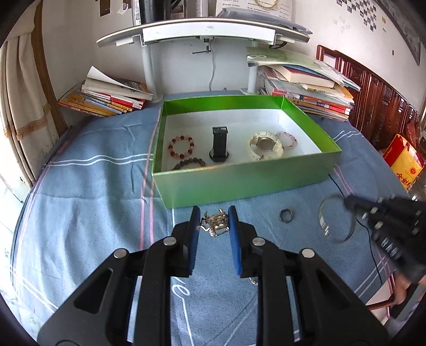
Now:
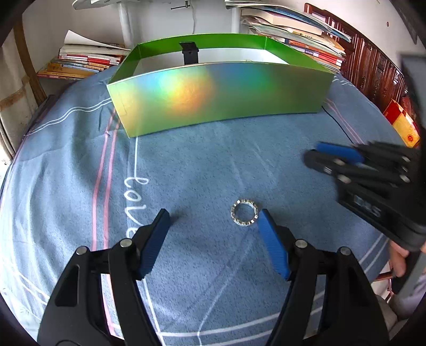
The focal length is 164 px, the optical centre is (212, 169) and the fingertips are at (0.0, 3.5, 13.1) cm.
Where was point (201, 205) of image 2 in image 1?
[228, 270]
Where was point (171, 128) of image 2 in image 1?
[203, 204]
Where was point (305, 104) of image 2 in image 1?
[313, 176]
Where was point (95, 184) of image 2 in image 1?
[139, 247]
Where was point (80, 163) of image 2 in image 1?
[120, 225]
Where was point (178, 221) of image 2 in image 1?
[211, 281]
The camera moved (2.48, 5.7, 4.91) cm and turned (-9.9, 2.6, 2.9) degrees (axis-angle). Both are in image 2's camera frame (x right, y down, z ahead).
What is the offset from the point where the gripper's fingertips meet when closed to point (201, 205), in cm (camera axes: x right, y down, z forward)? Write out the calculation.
Match in image 1: (228, 270)
Lens distortion: too large to triangulate
Depth by eye: about 13.2 cm
Right of the camera = (x - centre x) * depth / focal length = (201 - 212) * 13.2 / 164 = -0.9 cm
Down from the camera = (y - centre y) * depth / focal length = (205 - 169) * 13.2 / 164 = 2.9 cm
Offset = (right, down, depth) - fingertips = (-0.9, 2.9, 13.2) - (0.0, 3.5, 13.1) = (-0.9, -0.6, 0.1) cm
Is that point where the fingertips would close? yes
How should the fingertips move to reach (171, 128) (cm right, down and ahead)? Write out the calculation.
Match in image 1: (203, 204)
Lens distortion: small
With the camera's turn undone = (203, 204) rotated by (9.9, -2.6, -2.9) degrees = (197, 176)
Parallax in y = 176 - 128 = 48 px
Pixels from centre = 176 - 169 = 7 px
Depth = (focal length * move down - pixels from centre * move ahead) / parallax = (164 * 5.7 - 7 * 4.91) / 48 = (934.8 - 34.37) / 48 = 900.43 / 48 = 18.8 cm
Right of the camera: about -4.9 cm
Down from the camera: about -4.8 cm
Offset = (right, down, depth) - fingertips = (-4.9, -4.8, 18.8) - (0.0, 3.5, 13.1) = (-4.9, -8.3, 5.7) cm
Is that point where the fingertips would close? no
